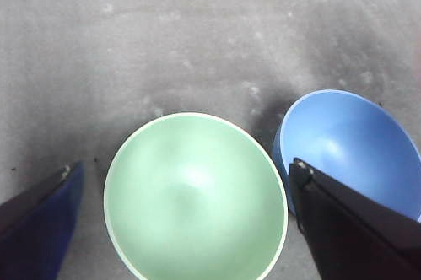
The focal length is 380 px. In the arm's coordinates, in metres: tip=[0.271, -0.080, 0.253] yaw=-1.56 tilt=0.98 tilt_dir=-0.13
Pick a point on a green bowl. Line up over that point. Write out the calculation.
Green bowl: pixel (196, 205)
Going straight down, the gripper lands at: (138, 270)
Error right in the picture ≈ 0.057 m
Error up in the picture ≈ 0.071 m
Picture right, in the arm's axes = (cos(yaw), sin(yaw)) = (cos(-1.56), sin(-1.56)) = (0.011, -1.000)
Picture up, in the arm's axes = (-sin(yaw), cos(yaw)) = (1.000, 0.011)
Move = error right × picture right + error up × picture up = 0.057 × (0.011, -1.000) + 0.071 × (1.000, 0.011) = (0.072, -0.056) m
New position = tip + move = (0.271, -0.080) + (0.072, -0.056) = (0.343, -0.136) m
Distance to move = √(0.072² + (-0.056)²) = 0.091 m
Lined up before moving (within 0.02 m)? 0.091 ≥ 0.02, so no
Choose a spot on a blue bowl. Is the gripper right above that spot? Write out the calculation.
Blue bowl: pixel (354, 154)
Going straight down, the gripper lands at: (138, 270)
Error right in the picture ≈ 0.230 m
Error up in the picture ≈ 0.133 m
Picture right, in the arm's axes = (cos(yaw), sin(yaw)) = (cos(-1.56), sin(-1.56)) = (0.011, -1.000)
Picture up, in the arm's axes = (-sin(yaw), cos(yaw)) = (1.000, 0.011)
Move = error right × picture right + error up × picture up = 0.230 × (0.011, -1.000) + 0.133 × (1.000, 0.011) = (0.136, -0.229) m
New position = tip + move = (0.271, -0.080) + (0.136, -0.229) = (0.407, -0.309) m
Distance to move = √(0.136² + (-0.229)²) = 0.266 m
Lined up (within 0.02 m)? 0.266 ≥ 0.02, so no
